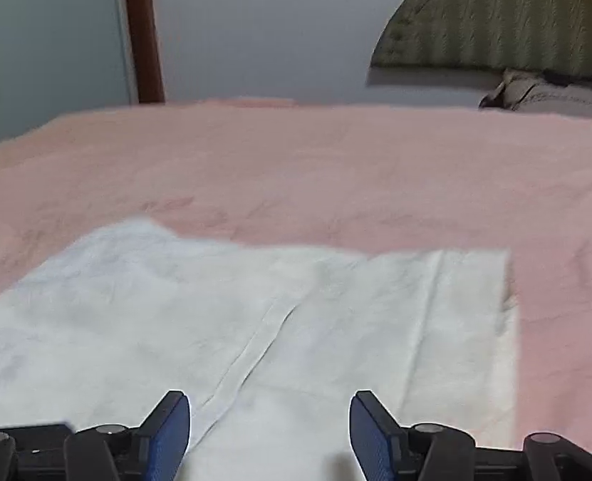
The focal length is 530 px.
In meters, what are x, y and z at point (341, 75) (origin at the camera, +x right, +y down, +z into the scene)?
(0.141, -0.507, 1.573)

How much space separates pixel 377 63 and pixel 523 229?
119.8 centimetres

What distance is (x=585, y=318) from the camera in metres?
0.284

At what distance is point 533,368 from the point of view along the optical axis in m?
0.243

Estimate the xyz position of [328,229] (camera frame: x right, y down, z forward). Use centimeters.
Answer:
(2.5, -0.8, 41.3)

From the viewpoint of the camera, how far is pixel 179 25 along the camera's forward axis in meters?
1.681

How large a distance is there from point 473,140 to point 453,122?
0.293 ft

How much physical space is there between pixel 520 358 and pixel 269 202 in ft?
0.913

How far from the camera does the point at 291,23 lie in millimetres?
1561

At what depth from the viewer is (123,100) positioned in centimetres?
169.0

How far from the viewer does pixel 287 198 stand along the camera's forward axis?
0.480 meters

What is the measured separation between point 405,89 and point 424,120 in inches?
34.25

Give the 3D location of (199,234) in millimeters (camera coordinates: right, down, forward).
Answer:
(-77, -5, 420)

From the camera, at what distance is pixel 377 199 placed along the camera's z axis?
46.6cm

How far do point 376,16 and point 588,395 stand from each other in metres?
1.446

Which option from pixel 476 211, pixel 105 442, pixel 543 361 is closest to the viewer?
pixel 105 442

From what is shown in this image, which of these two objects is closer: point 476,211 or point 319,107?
point 476,211

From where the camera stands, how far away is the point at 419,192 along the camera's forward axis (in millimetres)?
478

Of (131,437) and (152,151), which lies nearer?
(131,437)

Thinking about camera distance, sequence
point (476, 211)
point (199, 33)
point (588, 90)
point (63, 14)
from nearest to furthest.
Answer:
point (476, 211) < point (588, 90) < point (63, 14) < point (199, 33)

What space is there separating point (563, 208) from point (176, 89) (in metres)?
1.581

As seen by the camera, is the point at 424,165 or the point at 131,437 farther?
the point at 424,165

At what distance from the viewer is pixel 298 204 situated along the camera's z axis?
464 millimetres
